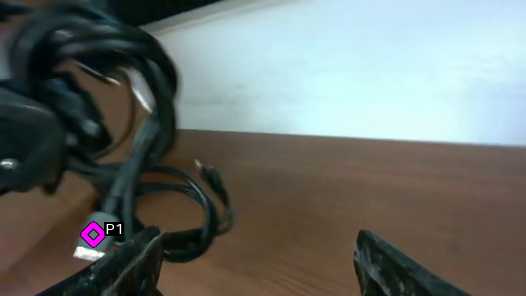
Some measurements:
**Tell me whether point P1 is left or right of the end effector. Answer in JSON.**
{"estimate": "left"}

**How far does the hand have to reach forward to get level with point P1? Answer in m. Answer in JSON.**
{"estimate_m": 0.031}

